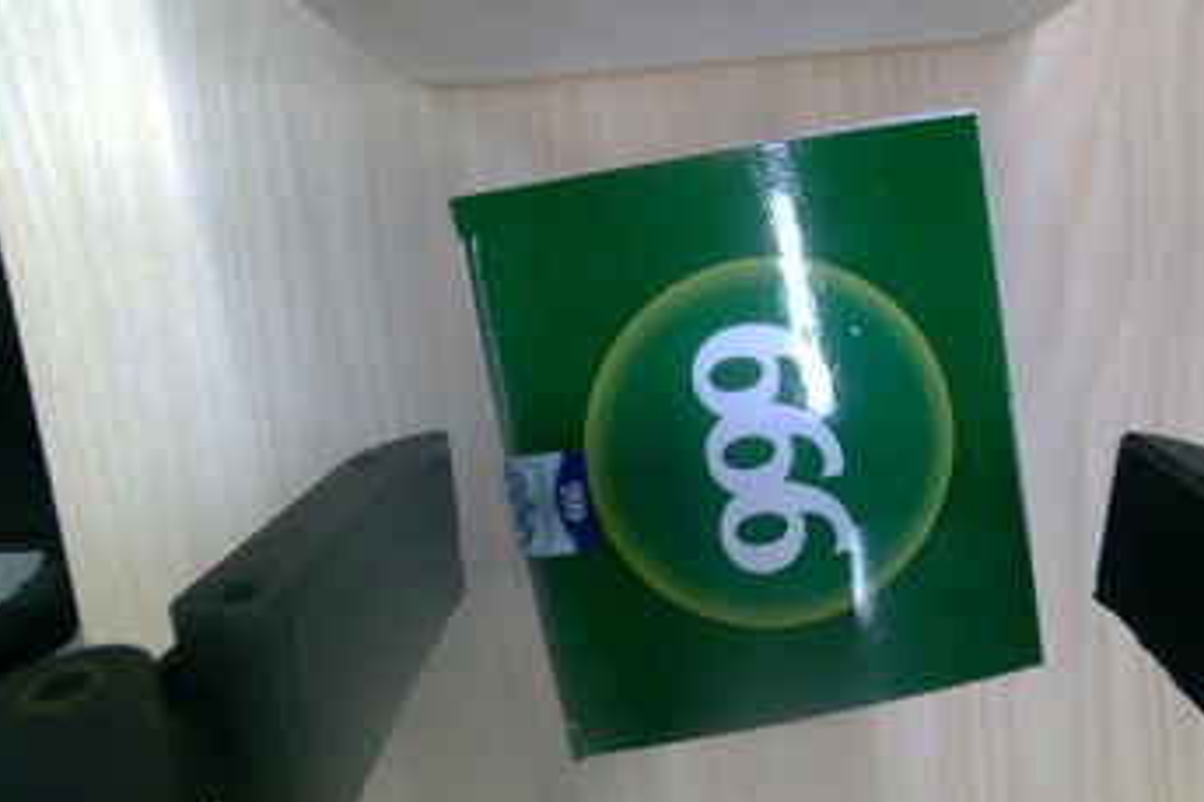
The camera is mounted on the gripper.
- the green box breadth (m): 0.07
